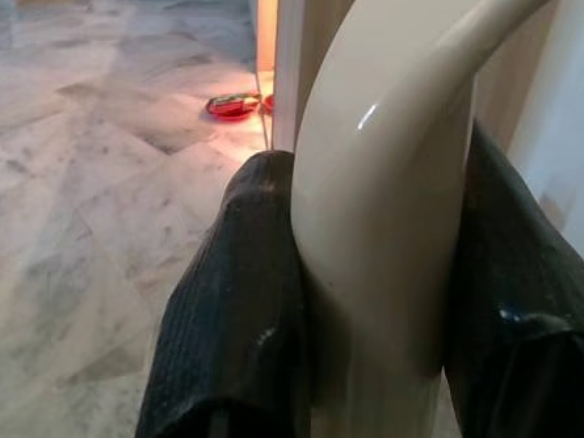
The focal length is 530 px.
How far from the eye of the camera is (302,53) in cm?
88.4

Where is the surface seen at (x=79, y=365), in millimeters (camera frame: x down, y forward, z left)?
(255, 951, 371)

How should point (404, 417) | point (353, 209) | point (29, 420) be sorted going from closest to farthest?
point (353, 209), point (404, 417), point (29, 420)

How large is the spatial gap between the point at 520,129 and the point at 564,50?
0.18 meters

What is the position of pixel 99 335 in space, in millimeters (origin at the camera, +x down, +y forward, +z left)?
(213, 999, 355)

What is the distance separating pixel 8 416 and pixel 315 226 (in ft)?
3.25

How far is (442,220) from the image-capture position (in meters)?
0.06

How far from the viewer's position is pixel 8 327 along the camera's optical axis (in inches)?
39.34

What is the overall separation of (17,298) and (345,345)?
113.3cm

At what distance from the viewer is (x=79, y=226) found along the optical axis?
1227mm

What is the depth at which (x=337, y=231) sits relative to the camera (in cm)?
6.1

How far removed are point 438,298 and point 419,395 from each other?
0.02m

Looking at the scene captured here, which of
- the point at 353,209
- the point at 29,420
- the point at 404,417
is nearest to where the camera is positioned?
the point at 353,209

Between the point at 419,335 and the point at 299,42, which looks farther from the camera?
the point at 299,42

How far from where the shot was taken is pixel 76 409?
0.89 metres

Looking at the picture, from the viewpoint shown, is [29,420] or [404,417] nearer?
[404,417]

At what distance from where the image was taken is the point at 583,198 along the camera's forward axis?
0.84 metres

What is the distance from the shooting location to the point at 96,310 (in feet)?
3.42

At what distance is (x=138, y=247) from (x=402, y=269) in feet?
3.87

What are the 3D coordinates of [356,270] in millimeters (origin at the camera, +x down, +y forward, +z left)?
(6, 62, -8)

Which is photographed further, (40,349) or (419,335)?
(40,349)

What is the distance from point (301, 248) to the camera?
67mm

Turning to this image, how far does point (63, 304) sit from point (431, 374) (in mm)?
1084
